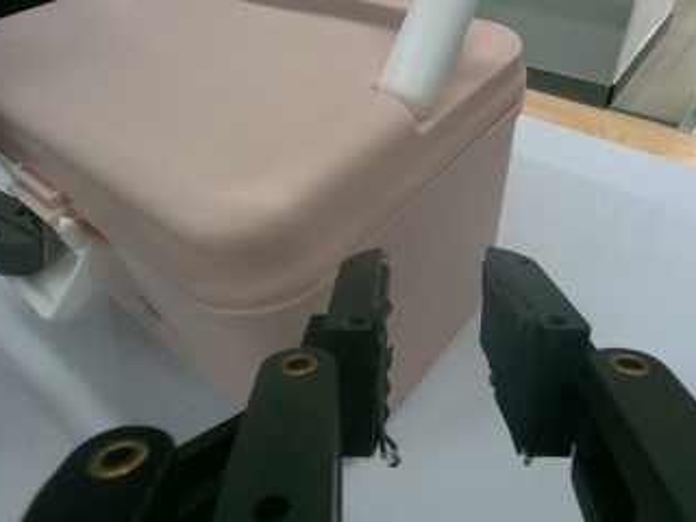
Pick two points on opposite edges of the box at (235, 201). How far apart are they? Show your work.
Real size ≈ 18.2 cm
Opposite edges: (25, 201), (501, 201)
Size in pixels = 501 - 25 = 476 px
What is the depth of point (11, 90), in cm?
16.1
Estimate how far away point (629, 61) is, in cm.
164.1
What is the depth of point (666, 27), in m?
1.98
